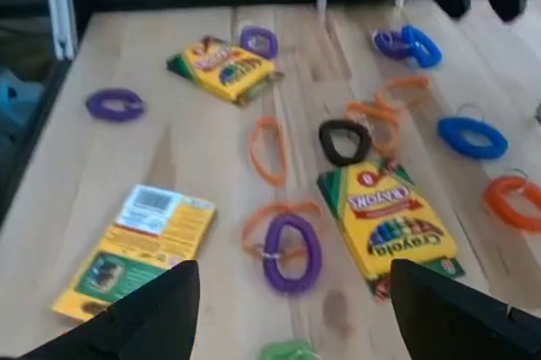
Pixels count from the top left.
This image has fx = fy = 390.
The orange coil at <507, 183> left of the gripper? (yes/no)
no
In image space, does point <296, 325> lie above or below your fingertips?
below
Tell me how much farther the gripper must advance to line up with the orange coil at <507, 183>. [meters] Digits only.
0.21
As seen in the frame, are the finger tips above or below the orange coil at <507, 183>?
below
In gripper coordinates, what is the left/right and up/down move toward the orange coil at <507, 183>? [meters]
right 0.19 / down 0.04
